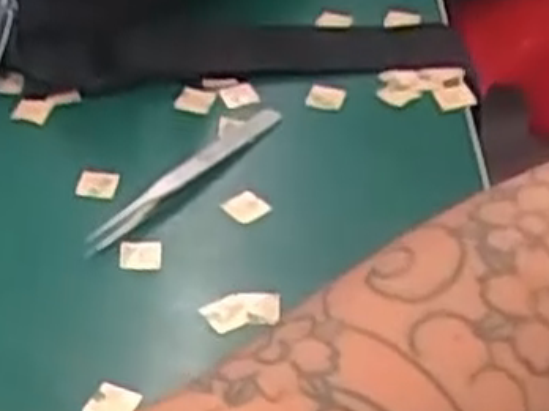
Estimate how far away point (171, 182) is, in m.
0.442
